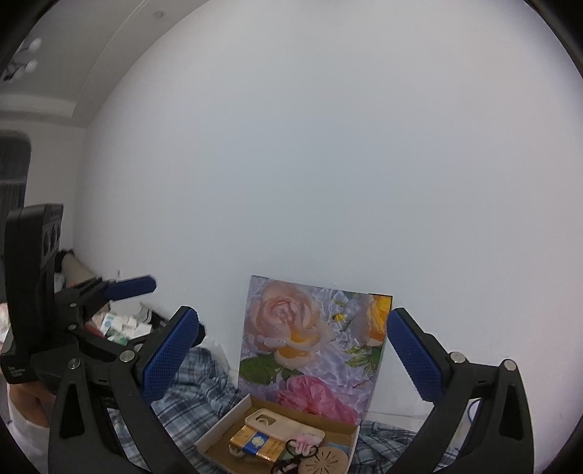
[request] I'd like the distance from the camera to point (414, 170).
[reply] 35.0 centimetres.
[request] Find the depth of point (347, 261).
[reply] 41.2 centimetres.
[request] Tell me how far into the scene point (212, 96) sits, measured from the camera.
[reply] 56.9 centimetres.
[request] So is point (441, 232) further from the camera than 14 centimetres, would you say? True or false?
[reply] True.
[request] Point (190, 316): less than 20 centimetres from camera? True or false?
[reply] True.
